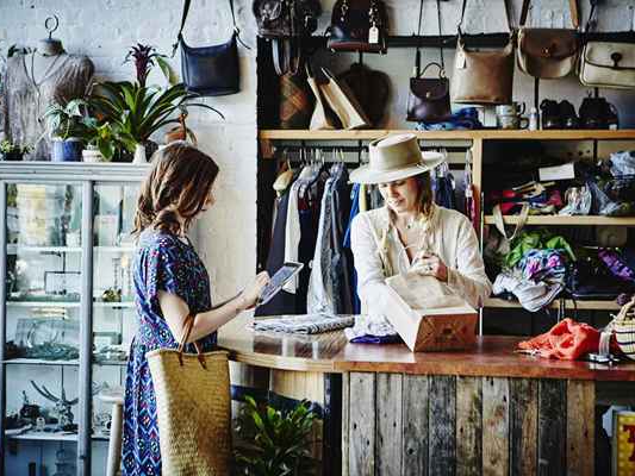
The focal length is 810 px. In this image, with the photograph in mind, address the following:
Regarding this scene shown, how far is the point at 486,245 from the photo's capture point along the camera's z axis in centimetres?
516

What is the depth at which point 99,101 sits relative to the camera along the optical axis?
4792 mm

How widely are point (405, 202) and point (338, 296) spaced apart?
5.19 feet

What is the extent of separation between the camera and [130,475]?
2.80 meters

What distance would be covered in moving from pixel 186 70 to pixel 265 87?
1.76ft

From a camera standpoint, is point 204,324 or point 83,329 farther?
point 83,329

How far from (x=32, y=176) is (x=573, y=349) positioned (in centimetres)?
320

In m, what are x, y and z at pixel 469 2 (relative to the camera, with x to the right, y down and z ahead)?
(0.96, -1.49, 5.09)

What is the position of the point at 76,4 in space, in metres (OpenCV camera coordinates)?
(-1.58, -1.54, 5.32)

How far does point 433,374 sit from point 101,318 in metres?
2.71

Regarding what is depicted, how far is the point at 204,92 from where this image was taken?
508 centimetres

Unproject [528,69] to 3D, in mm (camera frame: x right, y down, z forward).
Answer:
(1273, -1018, 4857)

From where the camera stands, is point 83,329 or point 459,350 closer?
point 459,350

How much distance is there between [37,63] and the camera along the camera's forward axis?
5184 mm

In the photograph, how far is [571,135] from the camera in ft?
16.2

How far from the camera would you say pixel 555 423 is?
2556 millimetres

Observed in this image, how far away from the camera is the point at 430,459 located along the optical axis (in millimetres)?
2635

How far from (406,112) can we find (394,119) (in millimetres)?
253

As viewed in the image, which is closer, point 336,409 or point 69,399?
point 336,409

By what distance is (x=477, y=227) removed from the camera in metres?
5.04

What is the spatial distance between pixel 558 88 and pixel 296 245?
6.99 feet
